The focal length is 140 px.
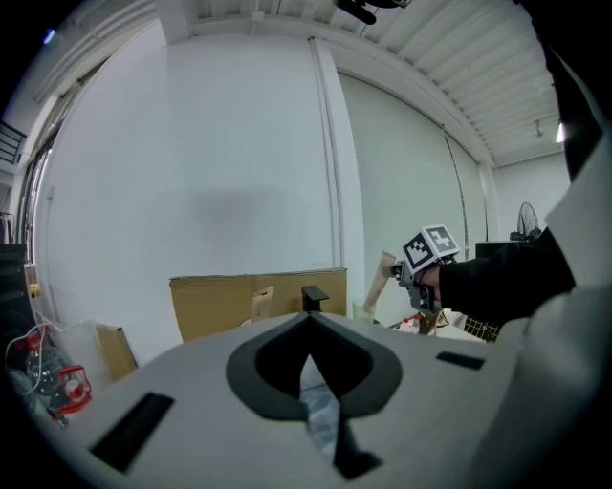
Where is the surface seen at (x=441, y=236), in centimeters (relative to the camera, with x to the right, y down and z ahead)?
(30.4, -1.8, 25.7)

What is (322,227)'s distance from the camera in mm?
520

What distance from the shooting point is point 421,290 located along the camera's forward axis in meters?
0.27

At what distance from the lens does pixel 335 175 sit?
1.728 ft

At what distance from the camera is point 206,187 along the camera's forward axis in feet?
1.35

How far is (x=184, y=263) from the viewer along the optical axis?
1.277 ft

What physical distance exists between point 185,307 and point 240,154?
56.3 centimetres

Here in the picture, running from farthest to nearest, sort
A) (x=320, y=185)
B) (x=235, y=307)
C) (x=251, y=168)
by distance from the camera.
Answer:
(x=320, y=185)
(x=251, y=168)
(x=235, y=307)

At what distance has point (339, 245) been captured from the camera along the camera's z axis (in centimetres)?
51.9

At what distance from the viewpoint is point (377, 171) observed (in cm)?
76.2

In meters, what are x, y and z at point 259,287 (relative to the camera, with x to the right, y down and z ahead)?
(-0.151, 0.139, 0.431)

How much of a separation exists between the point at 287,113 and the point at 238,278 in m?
0.69

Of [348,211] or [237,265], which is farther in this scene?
[348,211]

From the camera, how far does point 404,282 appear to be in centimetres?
28.9

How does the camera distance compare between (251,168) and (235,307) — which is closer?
(235,307)

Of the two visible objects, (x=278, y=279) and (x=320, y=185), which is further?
(x=320, y=185)

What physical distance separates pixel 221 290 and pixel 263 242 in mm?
209

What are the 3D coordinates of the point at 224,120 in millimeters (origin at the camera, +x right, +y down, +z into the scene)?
(-328, -488, 416)

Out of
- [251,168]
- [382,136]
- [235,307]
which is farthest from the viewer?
[382,136]

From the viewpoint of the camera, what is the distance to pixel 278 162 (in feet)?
1.59

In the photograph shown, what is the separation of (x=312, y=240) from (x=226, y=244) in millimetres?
292

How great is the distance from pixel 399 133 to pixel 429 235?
3.771ft

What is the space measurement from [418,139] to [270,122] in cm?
130.8
